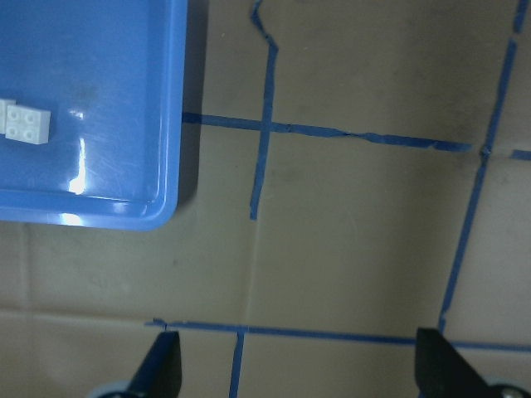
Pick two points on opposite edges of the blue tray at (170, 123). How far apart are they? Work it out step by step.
Real size ≈ 15.8 cm
Opposite edges: (18, 115), (181, 115)
Size in pixels = 181 − 18 = 163 px
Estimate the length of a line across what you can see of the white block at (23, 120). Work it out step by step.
Real size ≈ 3.4 cm
Opposite edges: (19, 141), (26, 107)
Size in pixels = √((26 − 19)² + (141 − 107)²) = 35 px
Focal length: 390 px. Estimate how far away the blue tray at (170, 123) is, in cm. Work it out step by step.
Distance = focal length × real size ÷ size in pixels = 390 × 15.8 ÷ 163 = 37.8 cm
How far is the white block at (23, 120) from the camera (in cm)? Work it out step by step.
Distance = focal length × real size ÷ size in pixels = 390 × 3.4 ÷ 35 = 37.9 cm
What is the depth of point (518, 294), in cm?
45.8
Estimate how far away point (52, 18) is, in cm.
36.7
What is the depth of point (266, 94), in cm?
39.0
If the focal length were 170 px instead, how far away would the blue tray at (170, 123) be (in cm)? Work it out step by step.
Distance = focal length × real size ÷ size in pixels = 170 × 15.8 ÷ 163 = 16.5 cm
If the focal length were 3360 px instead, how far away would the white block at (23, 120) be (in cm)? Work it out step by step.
Distance = focal length × real size ÷ size in pixels = 3360 × 3.4 ÷ 35 = 326.4 cm
